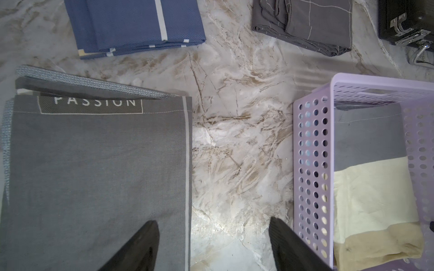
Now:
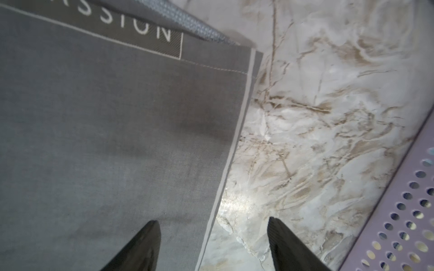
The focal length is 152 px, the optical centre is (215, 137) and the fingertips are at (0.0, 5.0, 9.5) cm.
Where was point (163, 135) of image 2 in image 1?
[141, 159]
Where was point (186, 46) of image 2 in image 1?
[145, 105]
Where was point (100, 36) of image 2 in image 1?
[95, 114]
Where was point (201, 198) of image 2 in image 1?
[175, 194]
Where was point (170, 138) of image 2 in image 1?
[146, 159]
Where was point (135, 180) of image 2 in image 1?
[128, 194]
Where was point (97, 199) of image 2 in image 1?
[105, 215]
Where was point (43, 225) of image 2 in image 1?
[69, 244]
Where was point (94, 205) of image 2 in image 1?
[103, 220]
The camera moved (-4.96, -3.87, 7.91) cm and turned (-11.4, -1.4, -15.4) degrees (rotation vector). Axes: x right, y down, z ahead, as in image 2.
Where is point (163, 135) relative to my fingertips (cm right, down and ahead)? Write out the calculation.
In image 1: (141, 159)
Lens distortion: small, but non-square pixels can throw off triangulation
Depth by eye ~ 13.8 cm
Right of the camera = (x - centre x) * depth / focal length = (163 - 215) * 13.8 / 152 = -4.7 cm
Down from the camera = (y - centre y) * depth / focal length = (135 - 137) * 13.8 / 152 = -0.2 cm
Offset = (right, down, depth) - fingertips = (-4.7, -0.2, 13.8) - (0.0, 5.0, 9.5) = (-4.7, -5.2, 4.3) cm
Between the fingers? no
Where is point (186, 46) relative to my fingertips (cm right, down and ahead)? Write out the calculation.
In image 1: (145, 105)
Lens distortion: small
With the camera's turn undone = (145, 105) rotated by (11.4, 1.4, 15.4) degrees = (160, 54)
Shift in x = 160 - 186 = -26 px
Pixels from centre = 160 - 215 = -55 px
Depth = (focal length * move right - pixels from centre * move ahead) / shift = (152 * (-4.96) - (-55) * 7.91) / (-26) = (-753.92 - (-435.05)) / (-26) = -318.87 / (-26) = 12.3 cm
Right of the camera ~ -2.3 cm
Down from the camera ~ -7.0 cm
Offset = (right, down, depth) - fingertips = (-2.3, -7.0, 12.3) - (0.0, 5.0, 9.5) = (-2.3, -12.0, 2.8) cm
Between the fingers? no
